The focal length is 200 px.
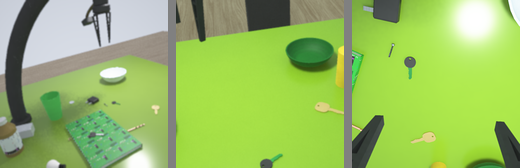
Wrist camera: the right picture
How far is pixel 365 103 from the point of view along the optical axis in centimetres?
40.1

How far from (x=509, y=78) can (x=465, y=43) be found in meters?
0.106

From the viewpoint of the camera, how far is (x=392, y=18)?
30.9cm

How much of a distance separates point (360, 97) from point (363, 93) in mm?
12

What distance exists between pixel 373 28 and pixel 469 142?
296mm

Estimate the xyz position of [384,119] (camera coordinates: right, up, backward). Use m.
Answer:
(-0.106, -0.074, -0.415)

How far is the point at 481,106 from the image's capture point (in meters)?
0.387

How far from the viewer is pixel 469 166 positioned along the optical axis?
459 millimetres

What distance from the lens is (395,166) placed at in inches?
18.63

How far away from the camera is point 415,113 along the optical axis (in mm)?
404

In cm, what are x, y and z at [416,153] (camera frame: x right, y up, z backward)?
(-4.4, -15.9, -45.2)

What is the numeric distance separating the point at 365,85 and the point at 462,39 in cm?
20.2

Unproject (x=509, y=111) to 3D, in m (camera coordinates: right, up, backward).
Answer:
(0.148, -0.054, -0.388)

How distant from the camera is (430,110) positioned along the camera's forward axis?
39.8 cm

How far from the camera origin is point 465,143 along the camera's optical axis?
43.1 centimetres

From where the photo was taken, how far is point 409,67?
0.358 meters

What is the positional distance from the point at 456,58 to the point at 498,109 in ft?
0.441
